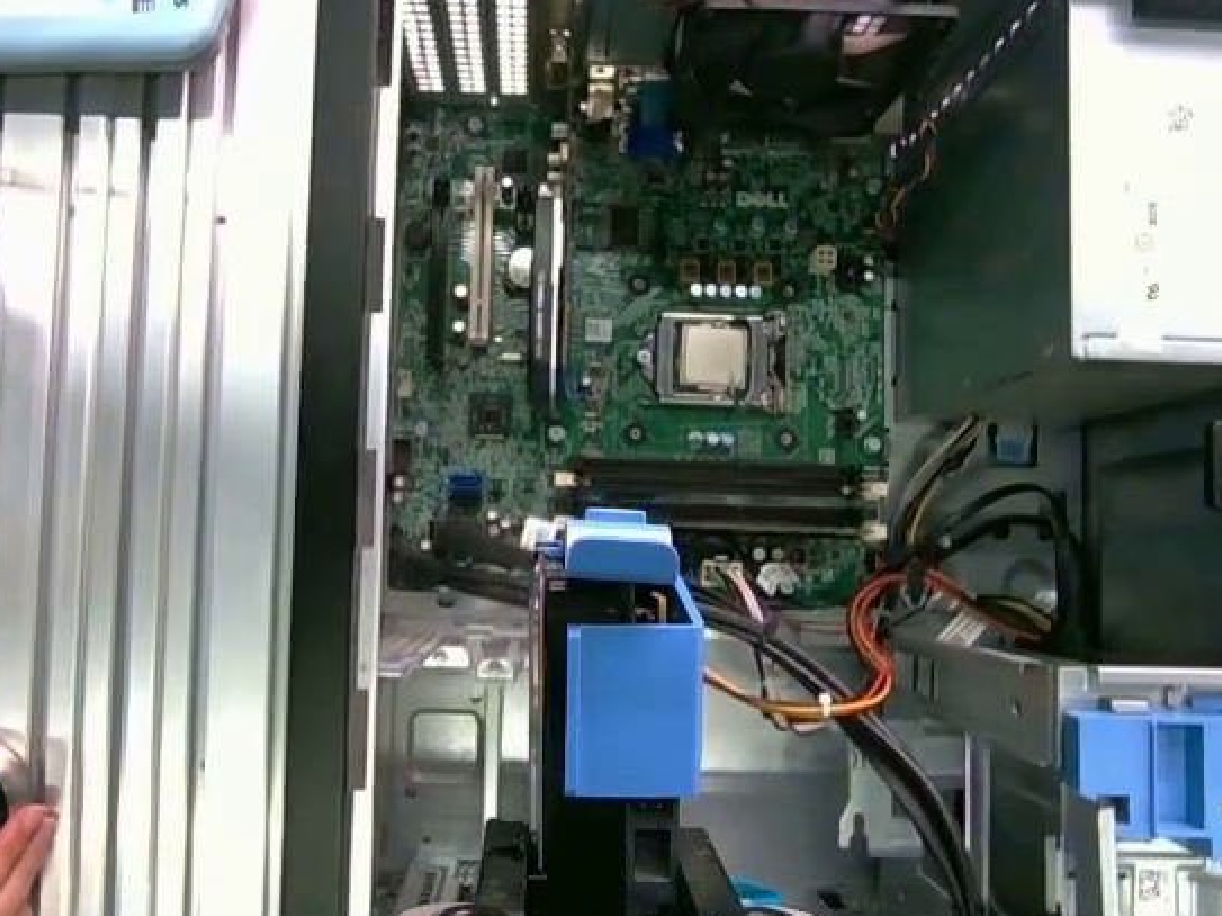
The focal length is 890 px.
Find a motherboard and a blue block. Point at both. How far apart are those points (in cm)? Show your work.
Motherboard: pixel (633, 329), depth ~ 44.0 cm
Blue block: pixel (1184, 779), depth ~ 28.8 cm
Gap in the image plane ~ 24.3 cm
Depth gap = 44.0 - 28.8 = 15.2 cm
Straight-line distance = sqrt(gap in the image plane**2 + depth gap**2) = sqrt(24.3**2 + 15.2**2) = 28.7 cm
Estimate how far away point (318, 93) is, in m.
0.284
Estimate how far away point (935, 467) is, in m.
0.428
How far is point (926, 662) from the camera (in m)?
0.388
